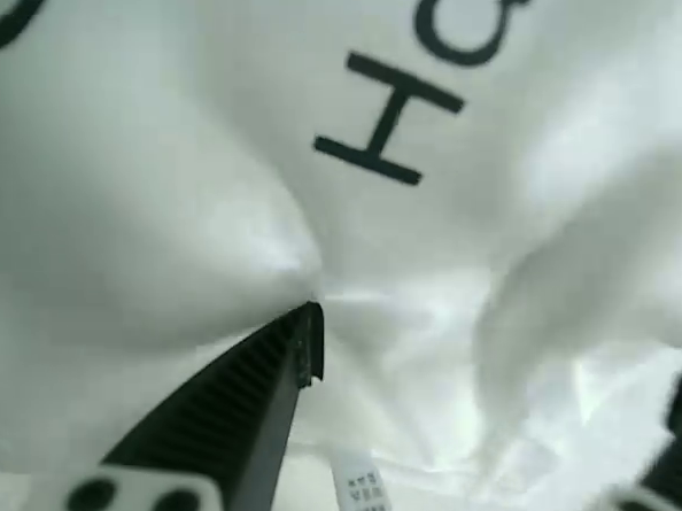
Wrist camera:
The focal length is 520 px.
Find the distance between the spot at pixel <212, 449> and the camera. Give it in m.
~0.087 m
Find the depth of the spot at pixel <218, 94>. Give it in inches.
~4.4 in
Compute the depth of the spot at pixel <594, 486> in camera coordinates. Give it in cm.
~19.0 cm
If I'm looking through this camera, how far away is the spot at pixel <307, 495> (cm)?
~19.6 cm
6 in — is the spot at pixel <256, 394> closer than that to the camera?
yes
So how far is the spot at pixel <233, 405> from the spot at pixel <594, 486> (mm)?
~157 mm
